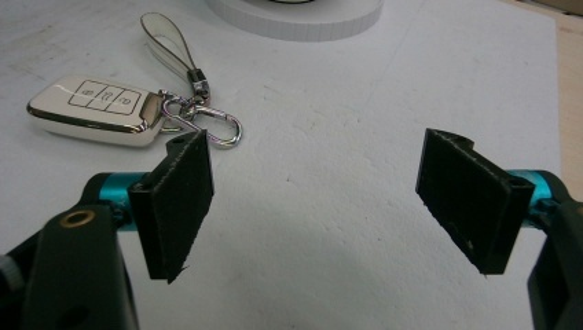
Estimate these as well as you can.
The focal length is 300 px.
Q1. Next: overall length of the key fob.
A1. It measures roughly 6.4 centimetres.

